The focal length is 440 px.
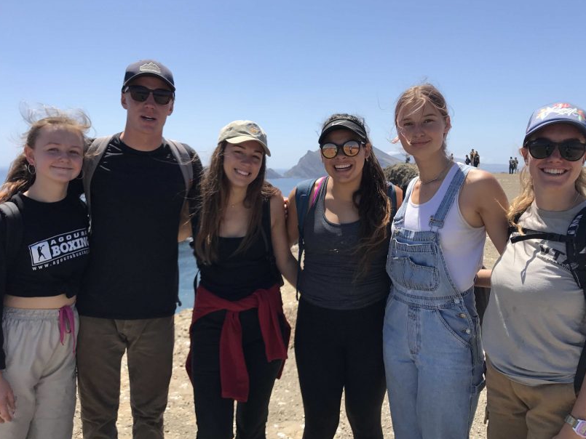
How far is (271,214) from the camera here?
11.1ft

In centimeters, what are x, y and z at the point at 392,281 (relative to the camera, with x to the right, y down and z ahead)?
(71, 44, 308)

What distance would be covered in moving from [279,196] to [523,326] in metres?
1.95

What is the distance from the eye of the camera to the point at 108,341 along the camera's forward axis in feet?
11.0

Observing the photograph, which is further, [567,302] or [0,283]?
[0,283]

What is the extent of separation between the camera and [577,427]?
6.91 feet

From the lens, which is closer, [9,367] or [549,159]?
[549,159]

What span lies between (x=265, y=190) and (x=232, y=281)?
77cm

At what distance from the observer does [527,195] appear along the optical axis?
2.64 meters

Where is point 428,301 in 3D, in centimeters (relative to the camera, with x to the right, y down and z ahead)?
(85, 52, 270)

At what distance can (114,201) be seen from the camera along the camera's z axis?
334 cm

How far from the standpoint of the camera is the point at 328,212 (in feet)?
10.5

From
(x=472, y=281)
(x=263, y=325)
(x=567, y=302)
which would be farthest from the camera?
(x=263, y=325)

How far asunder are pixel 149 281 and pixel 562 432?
111 inches

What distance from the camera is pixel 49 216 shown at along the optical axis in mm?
3068

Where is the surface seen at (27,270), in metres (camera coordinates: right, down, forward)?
(-1.75, 0.34, 2.94)

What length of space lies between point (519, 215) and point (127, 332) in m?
2.91

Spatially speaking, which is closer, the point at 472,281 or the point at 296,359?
the point at 472,281

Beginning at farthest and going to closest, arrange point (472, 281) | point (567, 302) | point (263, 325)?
point (263, 325)
point (472, 281)
point (567, 302)

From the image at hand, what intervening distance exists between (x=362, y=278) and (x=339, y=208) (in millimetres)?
540

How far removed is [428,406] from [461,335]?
1.60 feet

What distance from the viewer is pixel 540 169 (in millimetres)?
2393

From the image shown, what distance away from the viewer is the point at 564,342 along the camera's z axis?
217 cm
